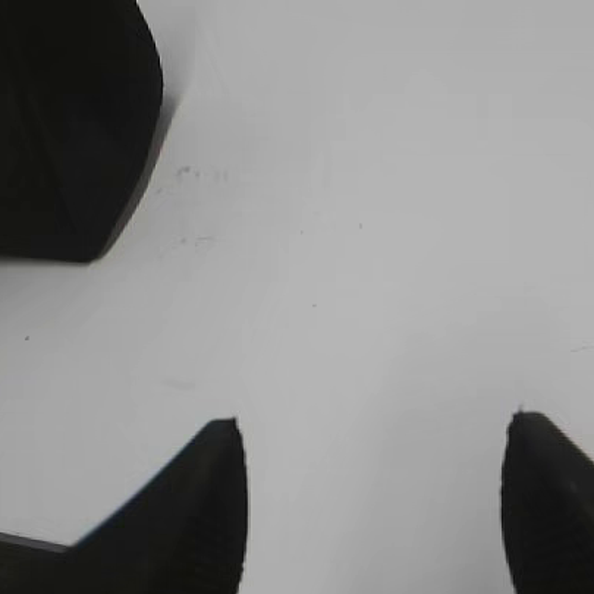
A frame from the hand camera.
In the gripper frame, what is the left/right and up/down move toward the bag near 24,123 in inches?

Left by 5.7 in / up by 0.9 in.

